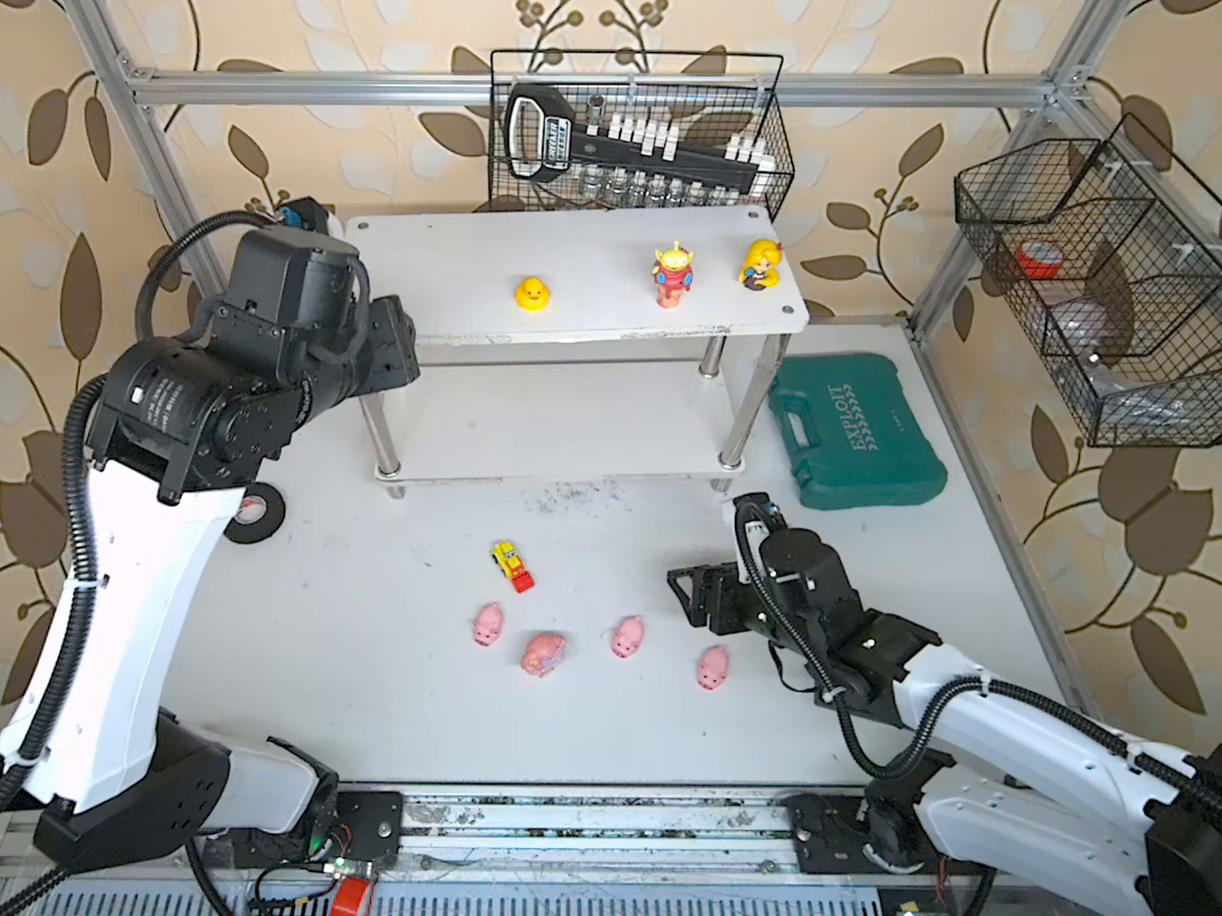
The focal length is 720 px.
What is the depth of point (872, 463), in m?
0.986
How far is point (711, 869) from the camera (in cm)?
73.9
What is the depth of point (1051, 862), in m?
0.524
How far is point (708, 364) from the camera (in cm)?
104.9
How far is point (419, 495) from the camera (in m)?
1.009
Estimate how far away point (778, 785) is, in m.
0.781
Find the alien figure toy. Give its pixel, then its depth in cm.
(673, 276), 71.7 cm
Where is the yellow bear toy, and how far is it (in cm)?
(758, 270), 76.0 cm
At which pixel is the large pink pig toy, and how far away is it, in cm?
(539, 654), 82.4 cm
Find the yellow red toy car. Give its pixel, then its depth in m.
(509, 556), 0.930 m
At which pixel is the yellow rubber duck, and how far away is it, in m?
(531, 294), 0.739 m
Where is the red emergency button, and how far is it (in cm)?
(352, 899), 67.6 cm
